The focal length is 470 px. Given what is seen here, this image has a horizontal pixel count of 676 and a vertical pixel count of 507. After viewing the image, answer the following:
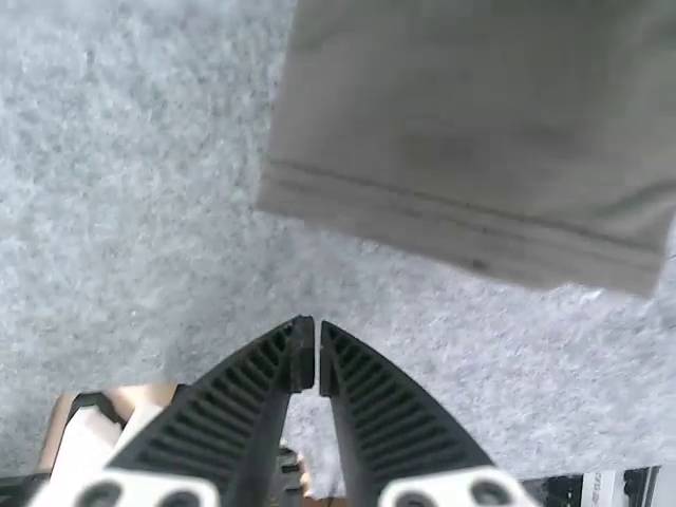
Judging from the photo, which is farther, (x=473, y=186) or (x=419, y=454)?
(x=473, y=186)

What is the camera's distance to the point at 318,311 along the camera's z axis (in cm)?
24.7

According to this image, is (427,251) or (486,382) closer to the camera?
(427,251)

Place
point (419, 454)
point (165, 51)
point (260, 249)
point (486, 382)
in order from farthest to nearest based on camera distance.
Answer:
1. point (486, 382)
2. point (260, 249)
3. point (165, 51)
4. point (419, 454)

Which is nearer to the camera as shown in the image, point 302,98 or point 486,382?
point 302,98

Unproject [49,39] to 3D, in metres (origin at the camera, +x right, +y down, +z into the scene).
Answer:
(-0.125, -0.090, 0.199)

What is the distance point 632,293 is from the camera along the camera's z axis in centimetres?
17.1

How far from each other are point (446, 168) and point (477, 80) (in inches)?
1.26

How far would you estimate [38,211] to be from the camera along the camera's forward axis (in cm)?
22.3

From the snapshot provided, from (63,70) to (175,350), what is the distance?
0.459 ft

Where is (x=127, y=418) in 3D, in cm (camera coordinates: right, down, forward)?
(-12.4, 9.2, 26.7)

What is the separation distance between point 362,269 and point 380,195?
7.8 cm

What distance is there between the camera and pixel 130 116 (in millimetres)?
210

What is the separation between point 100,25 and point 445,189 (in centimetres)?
15.8

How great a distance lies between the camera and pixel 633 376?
27.1cm

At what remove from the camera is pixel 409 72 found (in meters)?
0.164

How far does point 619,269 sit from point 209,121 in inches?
6.94

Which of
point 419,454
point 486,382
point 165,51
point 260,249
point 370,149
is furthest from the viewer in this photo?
point 486,382

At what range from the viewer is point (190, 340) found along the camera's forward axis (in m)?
0.248

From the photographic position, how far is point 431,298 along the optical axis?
0.248 m

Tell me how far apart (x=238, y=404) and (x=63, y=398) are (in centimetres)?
21.1

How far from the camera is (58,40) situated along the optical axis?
19.9 cm

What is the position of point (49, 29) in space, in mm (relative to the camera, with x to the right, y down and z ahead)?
(-125, -94, 197)
